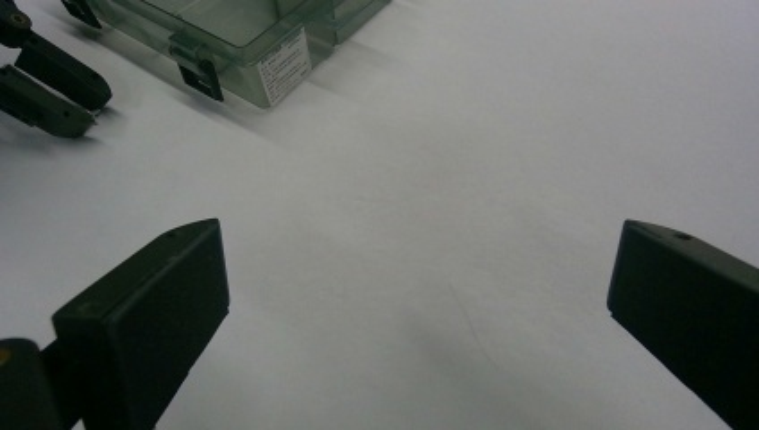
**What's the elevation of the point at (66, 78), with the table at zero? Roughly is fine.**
2 centimeters

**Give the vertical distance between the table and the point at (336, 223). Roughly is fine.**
0 centimeters

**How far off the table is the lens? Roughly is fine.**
16 centimeters

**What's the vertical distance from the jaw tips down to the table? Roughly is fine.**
6 centimeters

